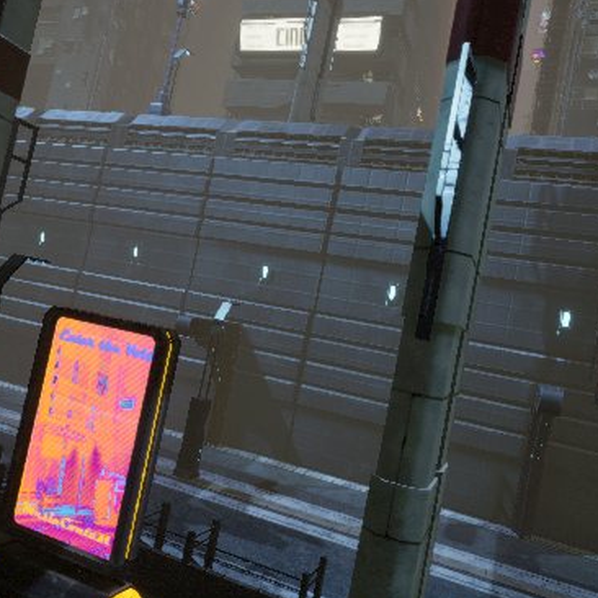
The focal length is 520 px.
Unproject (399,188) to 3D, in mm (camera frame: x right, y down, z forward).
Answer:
(3934, -4234, 19883)

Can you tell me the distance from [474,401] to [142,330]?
13.2 m

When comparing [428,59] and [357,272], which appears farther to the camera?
[428,59]

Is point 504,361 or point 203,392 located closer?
point 504,361

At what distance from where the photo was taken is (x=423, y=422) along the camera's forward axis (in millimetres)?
6303

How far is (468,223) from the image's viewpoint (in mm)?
6398

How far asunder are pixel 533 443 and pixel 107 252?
20029 millimetres

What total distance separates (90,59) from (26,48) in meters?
39.5

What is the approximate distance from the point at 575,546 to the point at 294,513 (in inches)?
368

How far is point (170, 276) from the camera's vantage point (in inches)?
937

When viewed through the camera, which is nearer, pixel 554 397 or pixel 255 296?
pixel 554 397

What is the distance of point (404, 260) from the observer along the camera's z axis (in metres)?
19.4

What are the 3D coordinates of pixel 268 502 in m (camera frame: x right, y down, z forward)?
(-0.83, 6.06, 15.62)

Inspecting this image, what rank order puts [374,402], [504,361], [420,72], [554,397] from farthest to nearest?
[420,72] → [374,402] → [504,361] → [554,397]

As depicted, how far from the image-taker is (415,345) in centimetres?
646

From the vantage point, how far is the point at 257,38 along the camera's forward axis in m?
36.9

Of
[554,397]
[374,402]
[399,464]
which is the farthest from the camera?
[374,402]

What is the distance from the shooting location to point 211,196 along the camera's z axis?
76.6 feet

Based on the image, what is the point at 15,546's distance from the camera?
8.98 meters

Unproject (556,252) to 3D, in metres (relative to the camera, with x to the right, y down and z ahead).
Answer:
(8.93, -1.61, 17.33)

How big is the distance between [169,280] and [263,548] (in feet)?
46.1

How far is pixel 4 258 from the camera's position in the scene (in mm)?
27618

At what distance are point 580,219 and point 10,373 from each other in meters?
26.2
